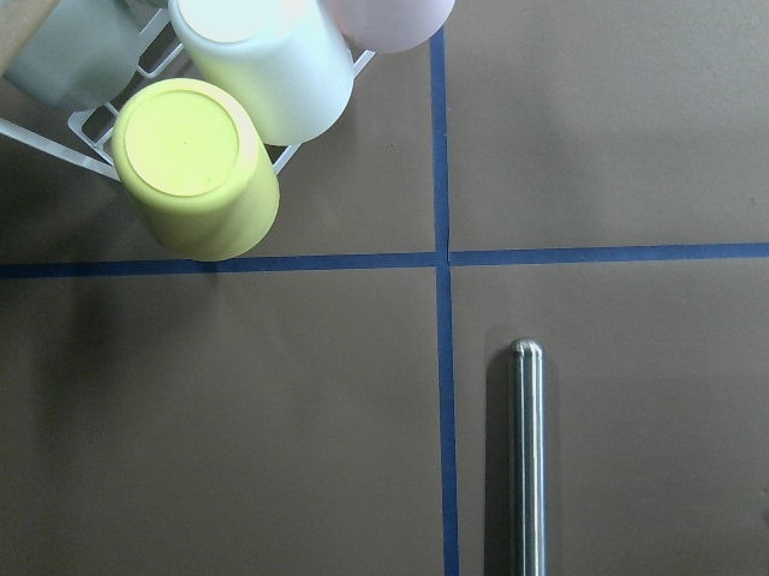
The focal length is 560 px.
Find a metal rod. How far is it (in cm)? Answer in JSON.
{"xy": [526, 383], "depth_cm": 35.4}
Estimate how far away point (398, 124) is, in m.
0.38
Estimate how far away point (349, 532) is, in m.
0.37
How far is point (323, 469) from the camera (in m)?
0.37
